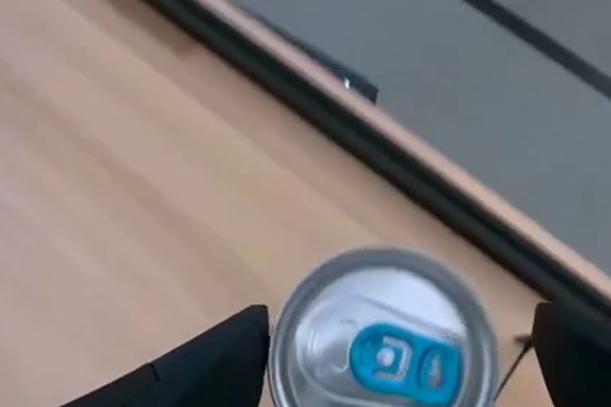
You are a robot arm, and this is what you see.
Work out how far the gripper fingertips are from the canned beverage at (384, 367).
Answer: About 13 mm
